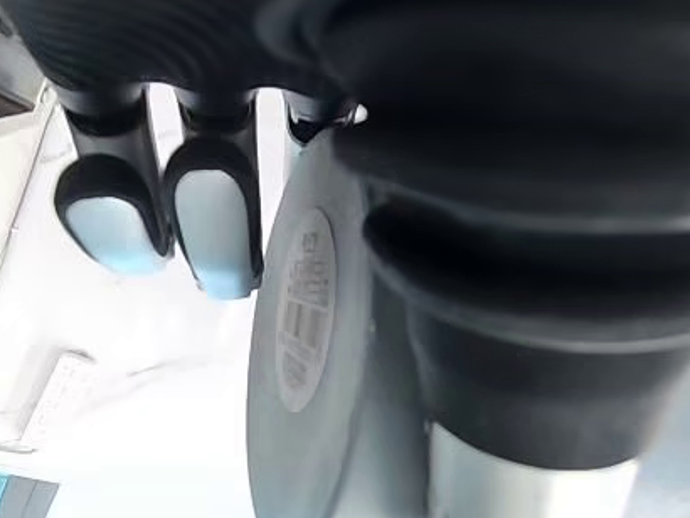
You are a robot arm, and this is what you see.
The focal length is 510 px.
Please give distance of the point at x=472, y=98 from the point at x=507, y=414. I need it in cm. 3.7 cm
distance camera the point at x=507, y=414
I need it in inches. 2.4 in
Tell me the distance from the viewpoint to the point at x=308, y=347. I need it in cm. 9.6 cm
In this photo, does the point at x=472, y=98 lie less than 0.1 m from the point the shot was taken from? yes
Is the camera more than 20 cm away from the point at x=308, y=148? no
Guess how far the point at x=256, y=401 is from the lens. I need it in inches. 4.7 in
